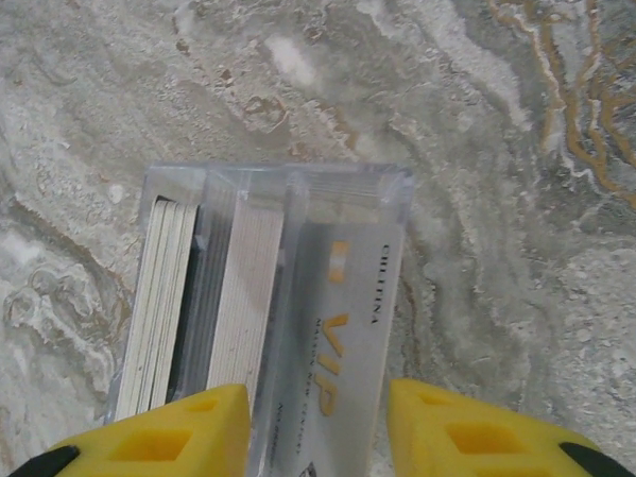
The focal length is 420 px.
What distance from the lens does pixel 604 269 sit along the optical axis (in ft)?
0.427

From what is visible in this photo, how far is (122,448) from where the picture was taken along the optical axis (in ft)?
0.216

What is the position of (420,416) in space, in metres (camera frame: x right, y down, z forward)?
(0.018, 0.031, 0.072)

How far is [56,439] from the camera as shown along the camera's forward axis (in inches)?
8.59

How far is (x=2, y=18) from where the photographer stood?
272 millimetres

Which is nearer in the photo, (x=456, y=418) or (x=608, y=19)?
(x=456, y=418)

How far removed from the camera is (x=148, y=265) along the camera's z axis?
129mm

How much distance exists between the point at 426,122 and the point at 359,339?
9.6cm

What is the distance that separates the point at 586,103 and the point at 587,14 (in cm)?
3.0

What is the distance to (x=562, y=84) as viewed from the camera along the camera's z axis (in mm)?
140

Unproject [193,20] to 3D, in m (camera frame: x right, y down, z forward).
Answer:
(-0.062, -0.109, 0.207)

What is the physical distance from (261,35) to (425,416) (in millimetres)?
177

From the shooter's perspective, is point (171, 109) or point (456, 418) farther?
point (171, 109)

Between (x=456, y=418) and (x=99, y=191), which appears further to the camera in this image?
(x=99, y=191)

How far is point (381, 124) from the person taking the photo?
0.536 feet

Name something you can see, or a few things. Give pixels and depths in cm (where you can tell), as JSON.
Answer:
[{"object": "clear tray", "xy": [280, 180]}, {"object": "silver VIP card", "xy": [344, 339], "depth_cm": 10.0}, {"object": "cards", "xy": [217, 296]}]

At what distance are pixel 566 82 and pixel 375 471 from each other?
6.00 inches

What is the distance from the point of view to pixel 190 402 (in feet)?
0.262
